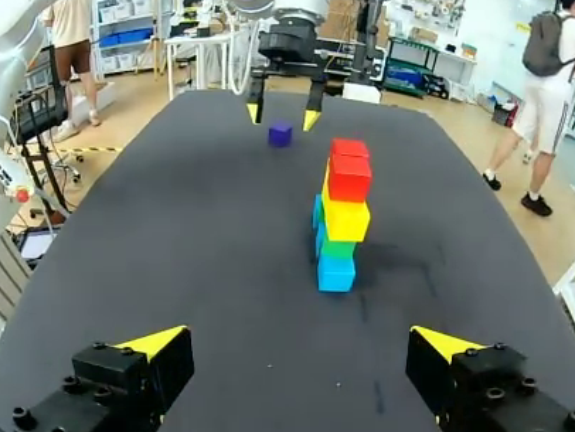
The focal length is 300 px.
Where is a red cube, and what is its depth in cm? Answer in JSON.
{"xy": [350, 172], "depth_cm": 24.0}
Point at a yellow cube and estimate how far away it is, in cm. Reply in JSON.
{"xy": [347, 218], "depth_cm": 25.0}
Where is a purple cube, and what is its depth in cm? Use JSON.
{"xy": [281, 131], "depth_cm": 48.2}
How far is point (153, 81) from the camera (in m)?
3.031
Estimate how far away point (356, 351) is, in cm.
24.3
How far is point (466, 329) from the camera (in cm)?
26.7
